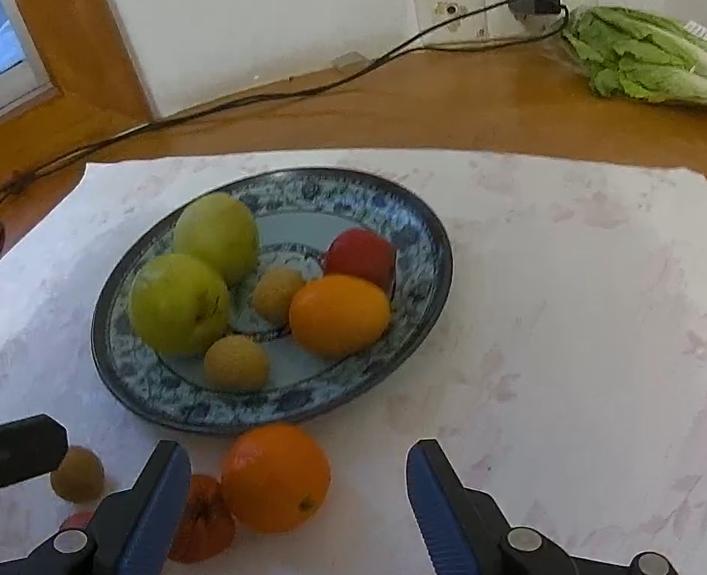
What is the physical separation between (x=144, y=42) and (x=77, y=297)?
34.3cm

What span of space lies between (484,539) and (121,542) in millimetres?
66

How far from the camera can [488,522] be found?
0.261 ft

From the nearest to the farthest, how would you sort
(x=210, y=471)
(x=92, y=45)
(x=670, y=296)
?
(x=210, y=471) < (x=670, y=296) < (x=92, y=45)

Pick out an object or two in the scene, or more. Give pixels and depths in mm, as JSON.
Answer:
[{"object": "brown kiwi-like fruit", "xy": [77, 474], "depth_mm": 146}, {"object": "red tomato-like fruit", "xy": [204, 518], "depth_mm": 124}, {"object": "patterned plate", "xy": [422, 245], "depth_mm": 219}, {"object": "white cloth", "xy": [603, 351], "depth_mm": 174}, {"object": "desk", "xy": [527, 124], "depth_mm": 342}]

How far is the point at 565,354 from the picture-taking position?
17.7 centimetres

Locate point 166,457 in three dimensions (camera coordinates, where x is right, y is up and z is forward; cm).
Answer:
(-4.3, -3.9, 9.6)

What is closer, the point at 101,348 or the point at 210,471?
the point at 210,471

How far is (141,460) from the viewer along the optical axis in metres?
0.17

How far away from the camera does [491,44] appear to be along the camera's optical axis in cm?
50.6

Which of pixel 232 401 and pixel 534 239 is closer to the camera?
pixel 232 401

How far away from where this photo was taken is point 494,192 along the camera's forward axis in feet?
0.88

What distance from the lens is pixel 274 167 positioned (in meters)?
0.34

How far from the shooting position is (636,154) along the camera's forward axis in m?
0.29

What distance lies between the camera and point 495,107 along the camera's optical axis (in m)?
0.37

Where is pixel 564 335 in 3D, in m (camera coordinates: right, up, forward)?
(0.090, -0.019, 0.183)

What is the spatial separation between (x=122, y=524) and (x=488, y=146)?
32.3 cm

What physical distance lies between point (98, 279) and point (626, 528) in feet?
1.00
